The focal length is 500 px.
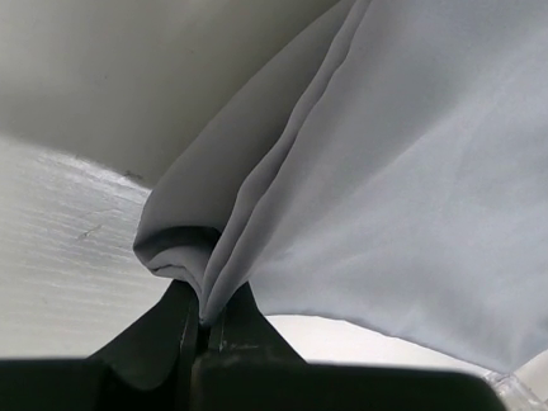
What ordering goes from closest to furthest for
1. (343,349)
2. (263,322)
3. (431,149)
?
(263,322)
(431,149)
(343,349)

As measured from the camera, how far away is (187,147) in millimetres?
145

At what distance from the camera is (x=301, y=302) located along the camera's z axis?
219 millimetres

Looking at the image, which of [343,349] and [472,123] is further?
[343,349]

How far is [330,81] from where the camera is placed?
0.134 m

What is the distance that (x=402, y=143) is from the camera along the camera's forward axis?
16.4 centimetres

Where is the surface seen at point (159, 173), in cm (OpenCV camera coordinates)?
(-3.4, -1.0, 14.7)

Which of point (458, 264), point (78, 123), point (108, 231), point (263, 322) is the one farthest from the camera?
point (458, 264)

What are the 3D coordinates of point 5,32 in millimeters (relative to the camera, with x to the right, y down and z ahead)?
(-57, -37, 102)

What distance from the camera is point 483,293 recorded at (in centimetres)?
31.7

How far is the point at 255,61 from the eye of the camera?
0.444 feet

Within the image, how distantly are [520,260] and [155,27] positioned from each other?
0.266 m

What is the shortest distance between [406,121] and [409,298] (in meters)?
0.139

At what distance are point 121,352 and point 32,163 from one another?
0.227 feet

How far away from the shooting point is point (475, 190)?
0.224 meters

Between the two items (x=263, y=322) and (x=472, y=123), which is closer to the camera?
(x=263, y=322)

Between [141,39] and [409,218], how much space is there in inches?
5.33

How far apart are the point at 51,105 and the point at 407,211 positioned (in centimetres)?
14.2

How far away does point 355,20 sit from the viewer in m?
0.132

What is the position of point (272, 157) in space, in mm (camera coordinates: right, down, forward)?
(-1, -13, 136)

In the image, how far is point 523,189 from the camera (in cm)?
24.3

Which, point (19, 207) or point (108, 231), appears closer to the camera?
point (19, 207)
